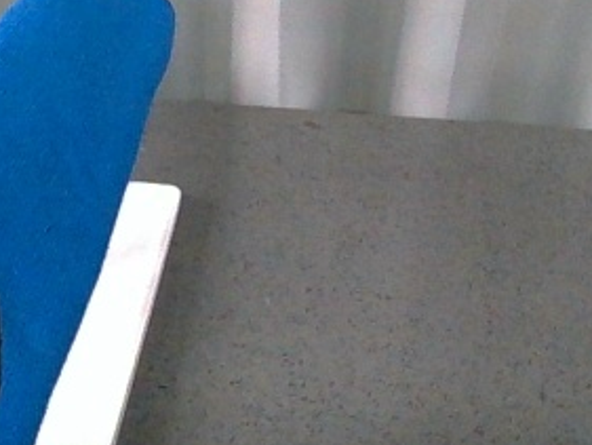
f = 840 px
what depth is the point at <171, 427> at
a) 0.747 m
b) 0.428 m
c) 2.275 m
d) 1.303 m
b
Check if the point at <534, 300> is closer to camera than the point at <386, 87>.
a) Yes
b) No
a
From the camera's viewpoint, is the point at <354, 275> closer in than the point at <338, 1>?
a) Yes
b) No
a
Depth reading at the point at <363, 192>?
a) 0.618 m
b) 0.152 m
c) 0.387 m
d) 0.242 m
a
